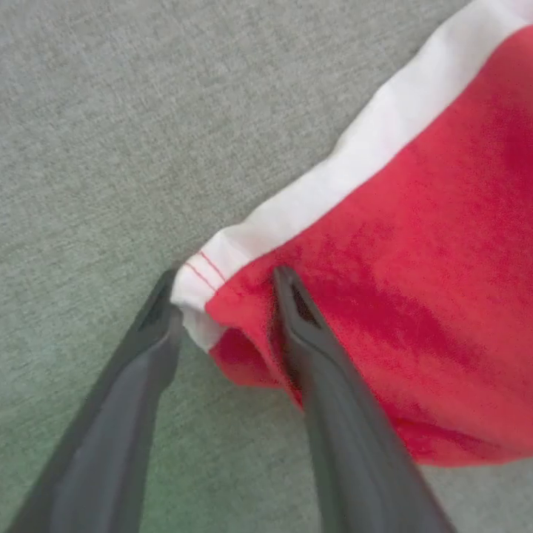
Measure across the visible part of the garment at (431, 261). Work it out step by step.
Actual size: about 12.2 cm
Edge pixels: (431, 35), (431, 464)
Size in the image = 464 - 35 = 429 px
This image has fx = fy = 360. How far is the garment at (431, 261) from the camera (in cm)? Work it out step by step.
Depth = focal length * actual size / size in the image = 360 * 12.2 / 429 = 10.2 cm
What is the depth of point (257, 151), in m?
0.098
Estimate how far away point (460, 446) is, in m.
0.095
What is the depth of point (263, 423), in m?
0.093
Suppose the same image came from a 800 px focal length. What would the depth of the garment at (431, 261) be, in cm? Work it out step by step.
Depth = focal length * actual size / size in the image = 800 * 12.2 / 429 = 22.8 cm
